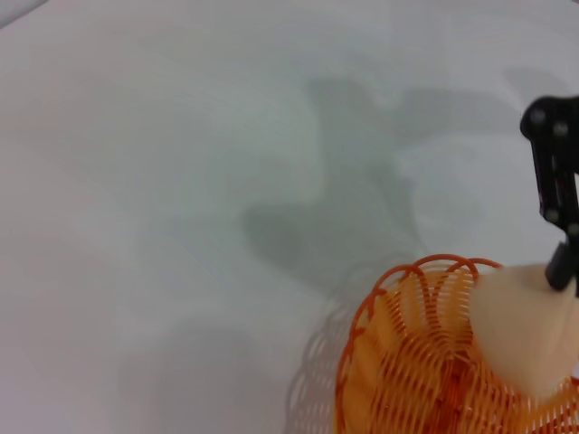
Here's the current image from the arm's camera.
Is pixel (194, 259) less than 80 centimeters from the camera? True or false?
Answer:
True
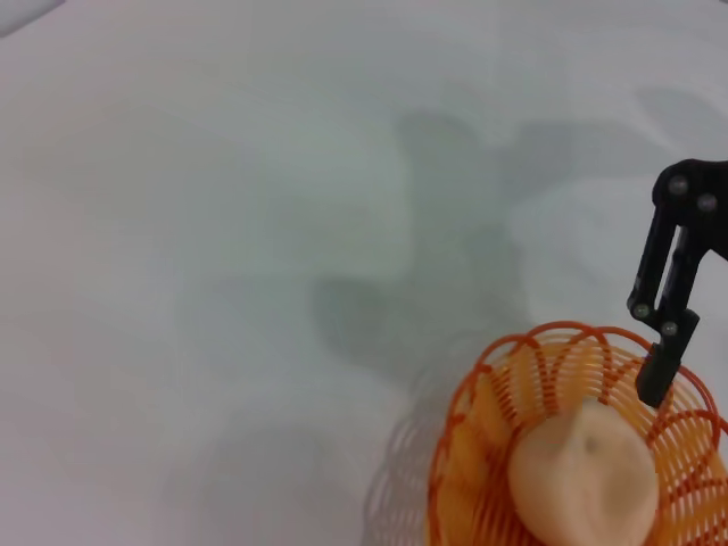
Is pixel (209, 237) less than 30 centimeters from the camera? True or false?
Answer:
False
